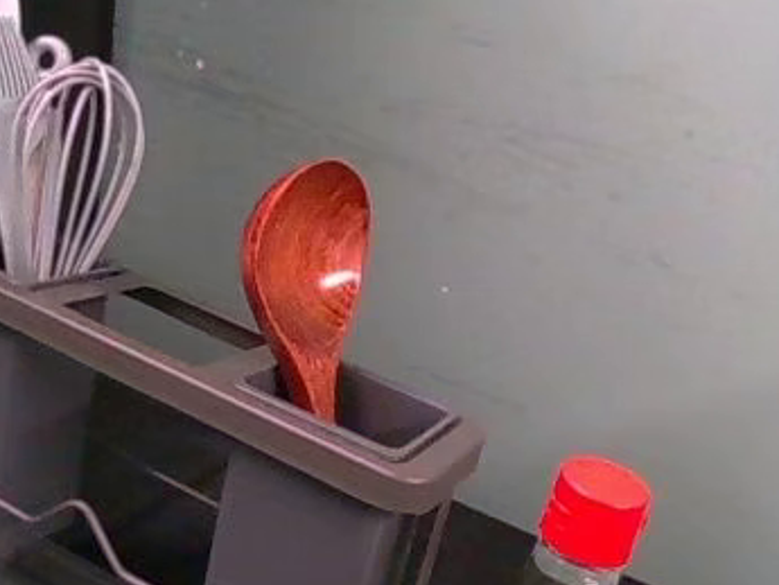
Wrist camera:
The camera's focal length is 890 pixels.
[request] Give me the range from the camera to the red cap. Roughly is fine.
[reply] Looking through the camera, the red cap is about 0.26 m away.
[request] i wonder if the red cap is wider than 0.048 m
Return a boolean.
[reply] False
